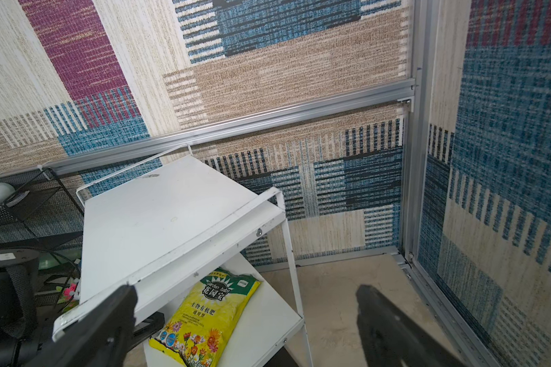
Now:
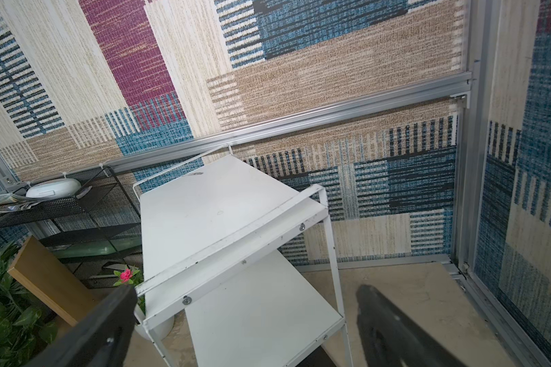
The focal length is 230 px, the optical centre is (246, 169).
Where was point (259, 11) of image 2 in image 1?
[218, 5]
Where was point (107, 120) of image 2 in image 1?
[47, 116]
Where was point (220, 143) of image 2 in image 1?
[179, 142]
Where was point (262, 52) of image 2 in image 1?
[222, 48]
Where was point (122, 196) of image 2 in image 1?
[68, 202]
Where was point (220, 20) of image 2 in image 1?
[177, 11]
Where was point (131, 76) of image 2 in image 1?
[75, 67]
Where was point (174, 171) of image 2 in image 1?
[129, 172]
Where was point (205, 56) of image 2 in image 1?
[160, 49]
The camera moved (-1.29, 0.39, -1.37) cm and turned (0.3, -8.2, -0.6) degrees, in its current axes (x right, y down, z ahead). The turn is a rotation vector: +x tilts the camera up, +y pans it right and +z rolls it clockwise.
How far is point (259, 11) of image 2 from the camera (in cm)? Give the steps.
Match in image 1: (218, 5)
Lens distortion: small, but non-square pixels can throw off triangulation
Depth ≈ 43.6 cm
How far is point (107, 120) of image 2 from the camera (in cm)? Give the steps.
Match in image 1: (47, 116)
Lens distortion: small
With the camera's turn undone = (47, 116) rotated by (-0.3, 8.2, 0.6) degrees = (99, 121)
Shift in x = 99 − 107 = -8 px, too small to triangulate
Depth ≈ 58.7 cm
